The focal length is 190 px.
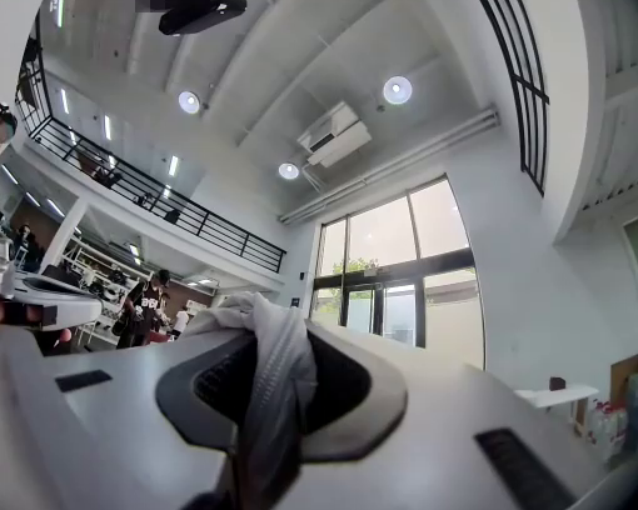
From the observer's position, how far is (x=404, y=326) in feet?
10.82

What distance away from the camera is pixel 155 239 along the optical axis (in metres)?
3.33

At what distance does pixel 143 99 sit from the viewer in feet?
10.25

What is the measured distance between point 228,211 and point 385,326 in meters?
4.99

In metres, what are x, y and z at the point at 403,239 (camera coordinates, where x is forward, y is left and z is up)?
(3.883, -1.784, 0.301)

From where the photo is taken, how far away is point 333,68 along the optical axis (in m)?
2.98

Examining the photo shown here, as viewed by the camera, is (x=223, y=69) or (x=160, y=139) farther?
(x=160, y=139)

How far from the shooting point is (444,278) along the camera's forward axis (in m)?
3.12

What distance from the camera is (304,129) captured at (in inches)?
174.69

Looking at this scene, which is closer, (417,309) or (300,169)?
(417,309)

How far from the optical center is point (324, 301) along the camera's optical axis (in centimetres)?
468.2

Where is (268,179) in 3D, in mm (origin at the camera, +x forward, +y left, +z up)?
(6073, 1743, 2645)

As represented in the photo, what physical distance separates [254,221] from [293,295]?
8.447 ft

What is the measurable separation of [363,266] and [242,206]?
3984 millimetres

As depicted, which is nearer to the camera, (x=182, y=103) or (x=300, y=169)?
(x=182, y=103)

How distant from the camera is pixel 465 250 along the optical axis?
292.8 cm

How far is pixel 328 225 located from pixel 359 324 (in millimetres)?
2981
